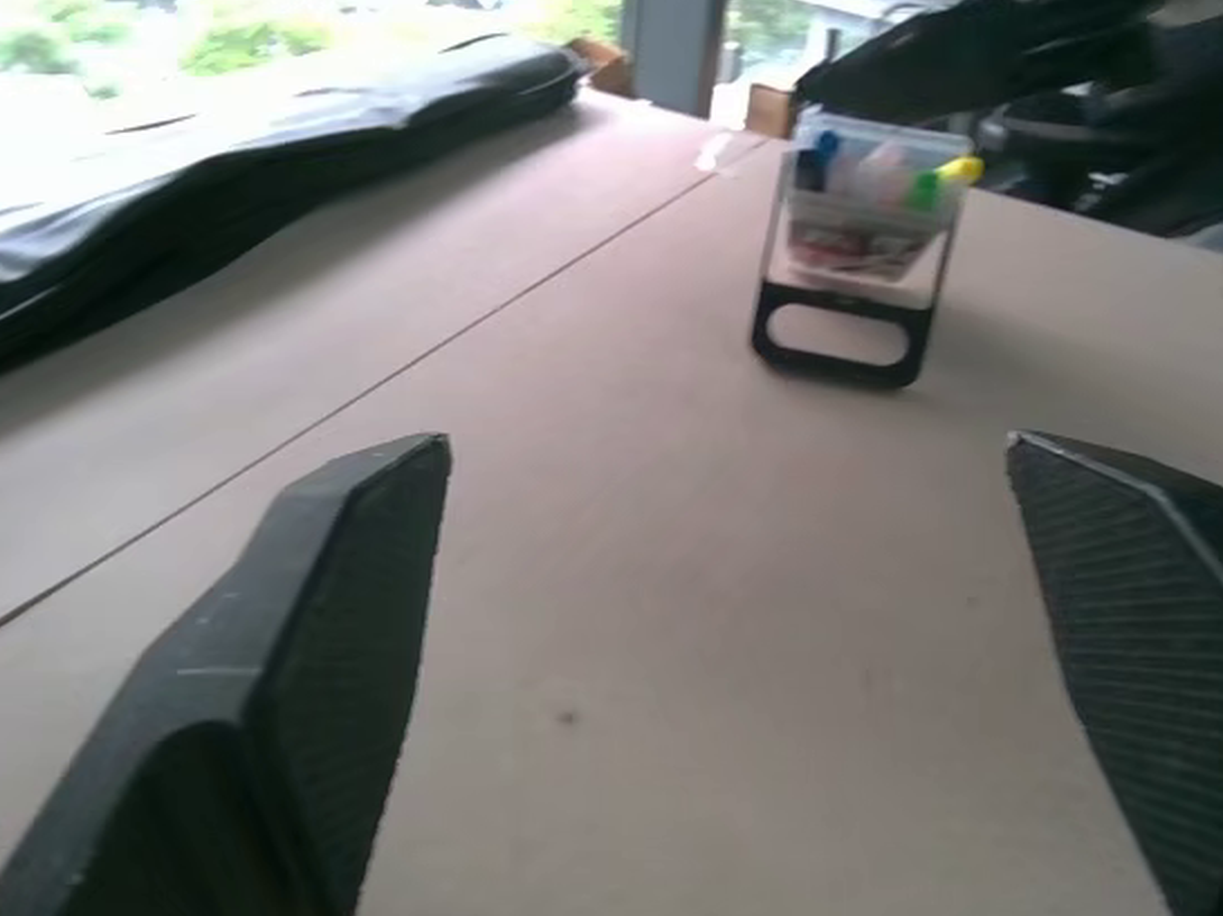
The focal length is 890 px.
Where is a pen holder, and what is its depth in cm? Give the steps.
Location: (847, 259)
Edge pixels: (764, 256), (938, 294)
Apparent size = √((938 − 764)² + (294 − 256)²) = 178 px
True size ≈ 7.4 cm
Depth = focal length × true size ÷ apparent size = 890 × 7.4 ÷ 178 = 37.0 cm
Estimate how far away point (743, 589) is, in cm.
28.2
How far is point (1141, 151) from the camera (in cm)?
87.0
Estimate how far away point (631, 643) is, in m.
0.260
